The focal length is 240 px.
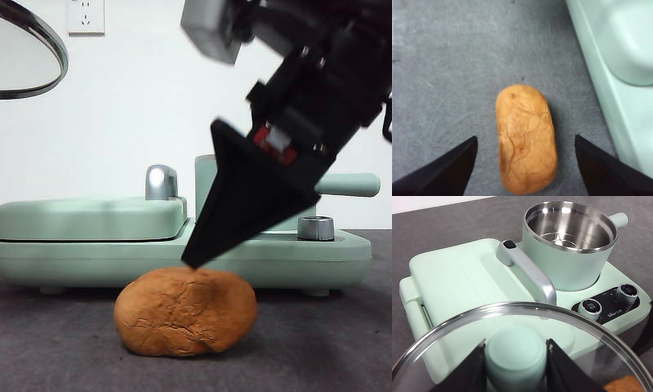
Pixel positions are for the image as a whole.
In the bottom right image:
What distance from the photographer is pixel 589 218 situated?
454mm

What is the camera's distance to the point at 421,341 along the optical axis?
0.551 ft

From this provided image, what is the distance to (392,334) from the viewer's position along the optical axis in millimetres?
386

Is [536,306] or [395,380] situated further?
[536,306]

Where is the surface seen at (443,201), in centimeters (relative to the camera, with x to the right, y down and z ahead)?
(-22.6, -26.4, 68.3)

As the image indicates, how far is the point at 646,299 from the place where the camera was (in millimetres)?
422

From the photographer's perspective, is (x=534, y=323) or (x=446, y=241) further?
(x=446, y=241)

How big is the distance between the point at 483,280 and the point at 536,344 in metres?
0.27

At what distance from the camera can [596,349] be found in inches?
6.98

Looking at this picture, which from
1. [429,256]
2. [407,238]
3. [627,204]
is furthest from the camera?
[627,204]

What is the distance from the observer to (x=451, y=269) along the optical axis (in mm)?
376

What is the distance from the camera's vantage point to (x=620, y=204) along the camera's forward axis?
80.7 cm

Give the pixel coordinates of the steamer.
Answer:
[568, 243]

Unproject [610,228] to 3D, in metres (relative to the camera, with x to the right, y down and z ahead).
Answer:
(0.154, -0.115, 0.431)

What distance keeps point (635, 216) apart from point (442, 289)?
659 millimetres

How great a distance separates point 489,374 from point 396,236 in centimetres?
56.4

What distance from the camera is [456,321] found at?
0.596 ft

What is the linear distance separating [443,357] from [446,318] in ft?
0.48
